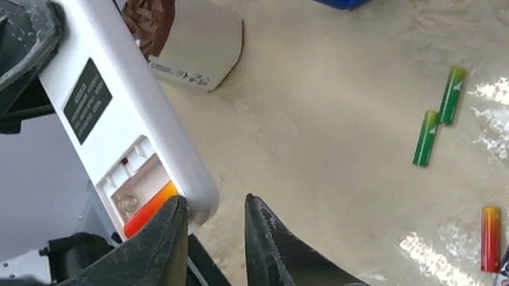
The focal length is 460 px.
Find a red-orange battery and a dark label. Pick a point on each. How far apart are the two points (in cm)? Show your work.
Red-orange battery: at (489, 213), depth ≈ 30.2 cm
Dark label: at (90, 99), depth ≈ 16.7 cm
Gap across the image ≈ 23.5 cm
Depth gap = 30.2 − 16.7 = 13.5 cm
Total distance = √(gap across the image² + depth gap²) = √(23.5² + 13.5²) = 27.1 cm
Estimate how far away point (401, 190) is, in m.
0.36
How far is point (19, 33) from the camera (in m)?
0.17
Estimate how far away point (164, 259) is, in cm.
9.2
